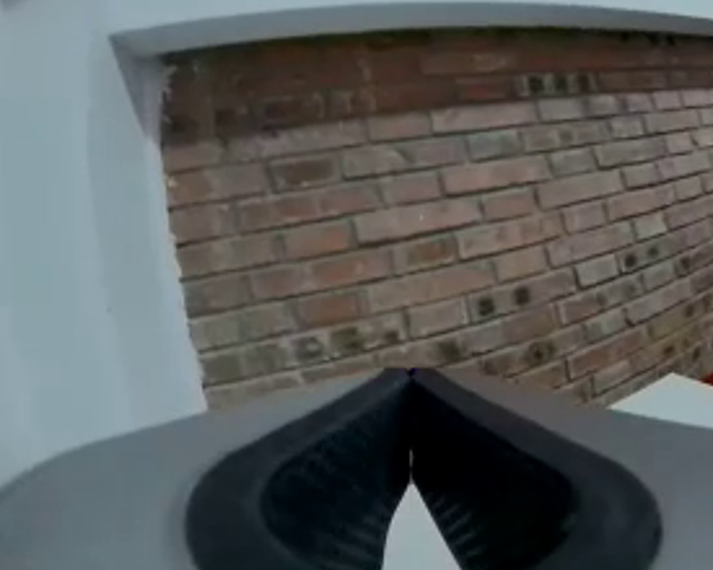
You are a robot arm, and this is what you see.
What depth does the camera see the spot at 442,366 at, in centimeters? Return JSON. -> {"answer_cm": 71.5}
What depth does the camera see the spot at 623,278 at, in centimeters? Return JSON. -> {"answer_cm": 75.5}
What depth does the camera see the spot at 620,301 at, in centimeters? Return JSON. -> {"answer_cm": 75.9}
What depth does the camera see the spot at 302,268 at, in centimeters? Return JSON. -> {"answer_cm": 66.5}
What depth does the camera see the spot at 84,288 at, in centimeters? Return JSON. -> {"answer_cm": 43.3}
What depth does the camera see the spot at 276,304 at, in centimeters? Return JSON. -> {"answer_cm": 66.6}
